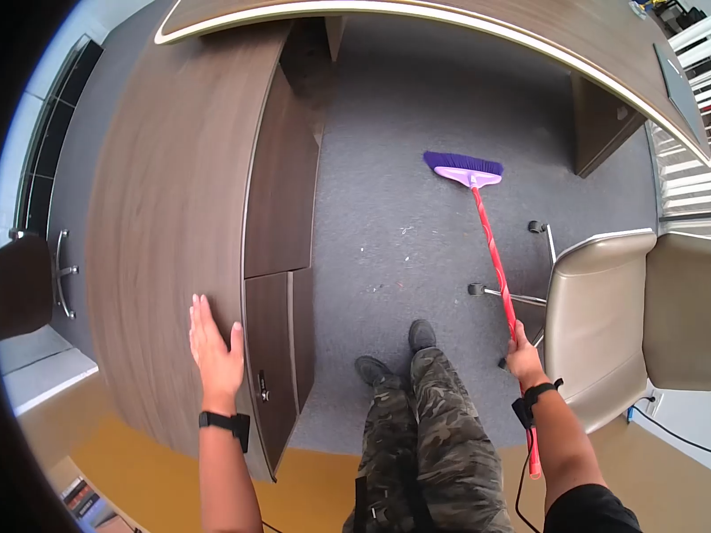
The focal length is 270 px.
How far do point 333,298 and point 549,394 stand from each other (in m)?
0.822

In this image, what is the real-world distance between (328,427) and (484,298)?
90.3 centimetres

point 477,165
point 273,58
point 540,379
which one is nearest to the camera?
point 540,379

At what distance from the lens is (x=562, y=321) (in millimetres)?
558

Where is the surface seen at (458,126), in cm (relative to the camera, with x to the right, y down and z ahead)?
(43.5, -63.2, 104.5)

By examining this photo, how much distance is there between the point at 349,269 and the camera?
1.052m

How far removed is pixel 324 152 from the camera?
1.046 m

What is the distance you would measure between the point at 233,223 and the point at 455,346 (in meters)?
0.971

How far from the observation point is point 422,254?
104.6 cm

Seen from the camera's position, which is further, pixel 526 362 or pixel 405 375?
pixel 405 375

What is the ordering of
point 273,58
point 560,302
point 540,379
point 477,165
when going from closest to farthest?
point 540,379 → point 273,58 → point 560,302 → point 477,165

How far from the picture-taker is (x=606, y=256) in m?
0.438

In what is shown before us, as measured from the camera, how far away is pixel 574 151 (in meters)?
0.999

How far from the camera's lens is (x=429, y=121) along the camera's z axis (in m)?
1.055

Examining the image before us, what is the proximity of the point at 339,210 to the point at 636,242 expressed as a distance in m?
1.007

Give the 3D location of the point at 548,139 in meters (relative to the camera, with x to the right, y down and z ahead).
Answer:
(0.939, -0.656, 1.009)

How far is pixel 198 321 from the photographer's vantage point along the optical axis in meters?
0.396

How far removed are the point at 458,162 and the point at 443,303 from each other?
0.578 meters

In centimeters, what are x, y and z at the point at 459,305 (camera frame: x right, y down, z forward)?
(41.8, 16.2, 105.0)

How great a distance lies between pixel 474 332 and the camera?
1058mm

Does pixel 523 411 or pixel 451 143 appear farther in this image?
pixel 451 143

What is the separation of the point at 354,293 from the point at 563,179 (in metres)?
1.124

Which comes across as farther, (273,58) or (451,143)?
(451,143)
